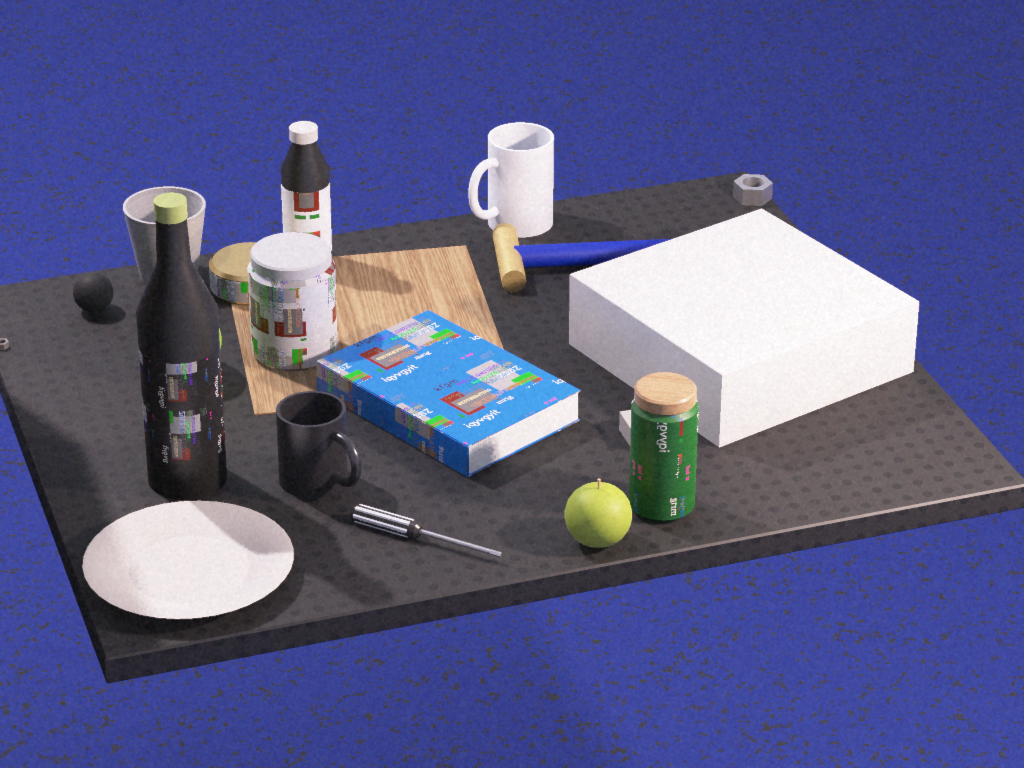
Comparing the bottle seen at (180, 366) and the spot at (231, 664), the smaller distance from the camera belongs to the bottle seen at (180, 366).
In camera coordinates, the mug seen at (314, 445) has a depth of 2.8m.
The range offset of the spot at (280, 674) beyond the plate seen at (188, 559) is 1.0m.
From the camera's viewpoint, the closer of the spot at (30, 305) and the spot at (741, 161) is the spot at (30, 305).
Along the camera's viewing axis, the jar seen at (292, 301) is 3.0m out.
The spot at (357, 457) has a depth from the camera of 2.8m.
